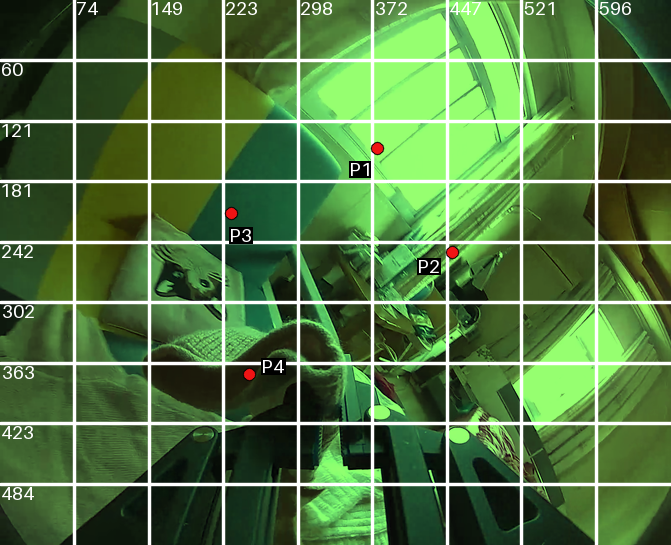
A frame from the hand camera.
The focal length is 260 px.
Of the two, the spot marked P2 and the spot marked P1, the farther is the spot marked P2.
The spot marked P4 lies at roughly 88 mm from the camera.
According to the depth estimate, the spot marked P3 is 701 mm from the camera.
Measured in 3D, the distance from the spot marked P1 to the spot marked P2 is 750 mm.
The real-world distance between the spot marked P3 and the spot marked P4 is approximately 714 mm.
